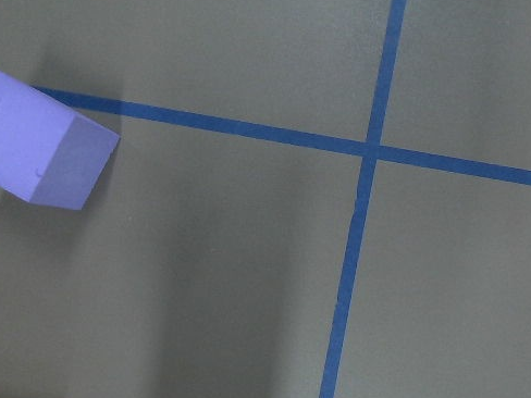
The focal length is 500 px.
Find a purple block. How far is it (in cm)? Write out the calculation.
Location: (46, 139)
Edge pixels: (6, 190), (55, 100)
Size in the image = √((55 - 6)² + (190 - 100)²) = 102 px
True size ≈ 6.1 cm
Depth = focal length · true size / size in the image = 500 · 6.1 / 102 = 29.9 cm
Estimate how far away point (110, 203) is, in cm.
35.9
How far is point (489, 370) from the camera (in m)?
0.355
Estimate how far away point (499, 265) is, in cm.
35.4
